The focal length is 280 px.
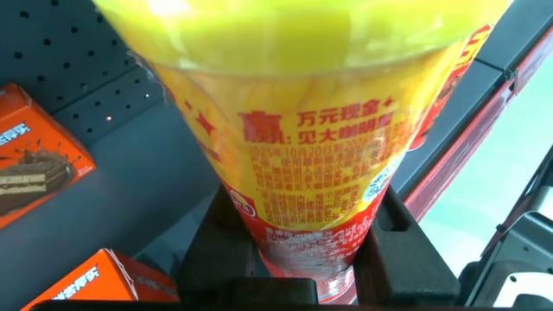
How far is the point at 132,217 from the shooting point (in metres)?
0.271

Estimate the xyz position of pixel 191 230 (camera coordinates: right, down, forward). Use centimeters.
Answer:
(-8.0, 6.7, 26.2)

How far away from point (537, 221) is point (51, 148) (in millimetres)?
573

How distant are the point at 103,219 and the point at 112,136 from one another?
0.108m

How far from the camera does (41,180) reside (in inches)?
10.47

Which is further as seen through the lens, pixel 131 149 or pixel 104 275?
pixel 131 149

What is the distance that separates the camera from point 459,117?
0.335 meters

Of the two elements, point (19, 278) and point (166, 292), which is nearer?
point (166, 292)

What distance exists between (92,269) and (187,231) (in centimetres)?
11.3

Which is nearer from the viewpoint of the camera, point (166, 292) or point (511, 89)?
point (166, 292)

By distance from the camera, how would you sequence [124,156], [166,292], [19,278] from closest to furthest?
[166,292] < [19,278] < [124,156]

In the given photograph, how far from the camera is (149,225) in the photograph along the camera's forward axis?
0.266m

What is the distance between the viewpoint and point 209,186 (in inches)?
11.38

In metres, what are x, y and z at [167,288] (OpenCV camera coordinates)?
(-0.078, 0.092, 0.198)

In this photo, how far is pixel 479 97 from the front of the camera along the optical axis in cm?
35.3

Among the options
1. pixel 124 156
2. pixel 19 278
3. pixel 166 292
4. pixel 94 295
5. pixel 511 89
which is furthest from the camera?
pixel 511 89

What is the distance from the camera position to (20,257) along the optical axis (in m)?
0.248

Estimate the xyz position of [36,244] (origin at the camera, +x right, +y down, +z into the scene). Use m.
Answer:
(-0.220, 0.079, 0.255)

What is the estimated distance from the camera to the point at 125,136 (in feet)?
1.084

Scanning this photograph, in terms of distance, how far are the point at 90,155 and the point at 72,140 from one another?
1.21 inches

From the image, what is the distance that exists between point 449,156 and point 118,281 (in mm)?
322

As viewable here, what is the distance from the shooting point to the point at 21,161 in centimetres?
24.2

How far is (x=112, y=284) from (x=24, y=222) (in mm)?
200
